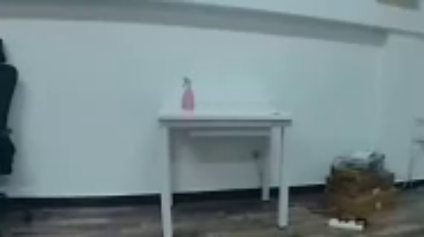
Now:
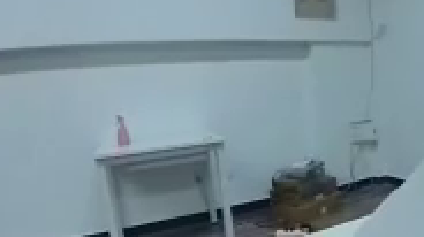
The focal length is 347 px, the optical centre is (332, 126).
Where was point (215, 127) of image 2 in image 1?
[282, 104]
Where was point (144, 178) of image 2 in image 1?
[201, 145]
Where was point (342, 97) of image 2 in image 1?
[412, 92]
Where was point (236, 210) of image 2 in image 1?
[292, 191]
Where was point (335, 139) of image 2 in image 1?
[398, 133]
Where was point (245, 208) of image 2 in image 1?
[301, 190]
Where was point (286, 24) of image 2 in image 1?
[367, 7]
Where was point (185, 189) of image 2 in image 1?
[241, 163]
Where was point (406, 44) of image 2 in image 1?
out of view
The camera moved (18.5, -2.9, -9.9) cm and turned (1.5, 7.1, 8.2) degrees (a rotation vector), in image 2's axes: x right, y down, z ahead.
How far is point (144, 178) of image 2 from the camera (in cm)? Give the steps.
Same point in image 1: (201, 145)
Lens distortion: too large to triangulate
Estimated depth ≈ 224.4 cm
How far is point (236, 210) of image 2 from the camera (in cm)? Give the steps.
Same point in image 1: (292, 191)
Lens distortion: small
Corrected for the turn = (292, 191) rotated by (-1.5, -7.1, -8.2) degrees = (258, 210)
Parallax in x = 258 - 236 = 22 px
Pixels from centre = 258 - 332 = -74 px
Depth = (focal length × move right - pixels from centre × move ahead) / parallax = (347 × 18.5 - (-74) × (-9.9)) / 22 = (6419.5 - 732.6) / 22 = 5686.9 / 22 = 258.5 cm
